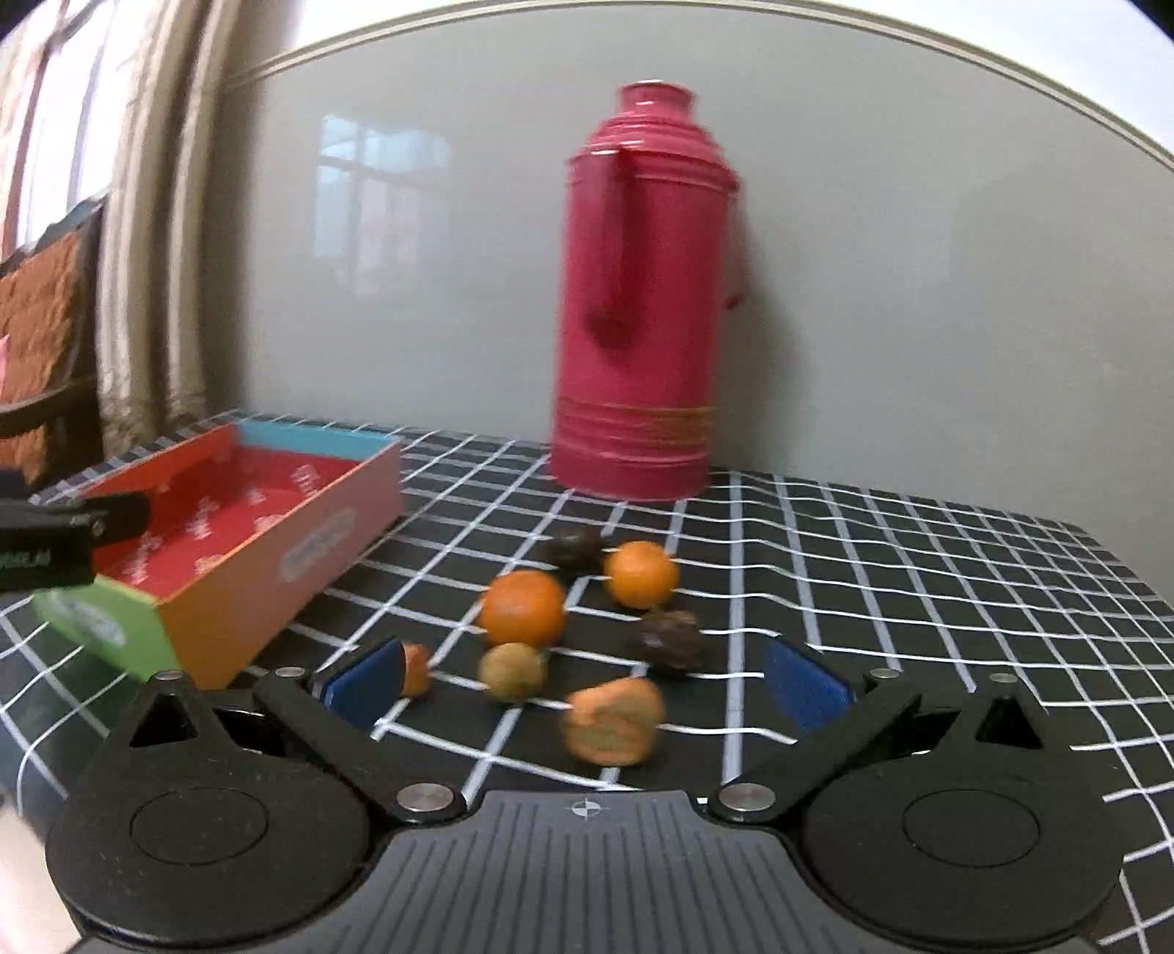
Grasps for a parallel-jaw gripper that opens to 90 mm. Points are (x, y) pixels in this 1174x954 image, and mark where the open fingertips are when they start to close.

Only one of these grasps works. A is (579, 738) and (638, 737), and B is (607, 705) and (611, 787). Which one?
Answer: B

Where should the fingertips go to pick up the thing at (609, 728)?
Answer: [[541, 751], [675, 734]]

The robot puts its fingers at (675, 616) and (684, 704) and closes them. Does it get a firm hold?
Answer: Yes

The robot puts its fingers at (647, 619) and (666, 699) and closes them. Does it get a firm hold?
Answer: Yes

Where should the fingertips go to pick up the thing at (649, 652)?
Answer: [[620, 640], [712, 670]]

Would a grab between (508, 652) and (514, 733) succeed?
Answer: Yes

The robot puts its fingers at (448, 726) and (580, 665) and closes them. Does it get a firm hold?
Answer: Yes

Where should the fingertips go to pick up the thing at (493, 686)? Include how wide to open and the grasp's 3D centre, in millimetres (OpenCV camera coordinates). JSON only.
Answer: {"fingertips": [[437, 717], [579, 661]], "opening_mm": 71, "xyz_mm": [-29, 77, 223]}

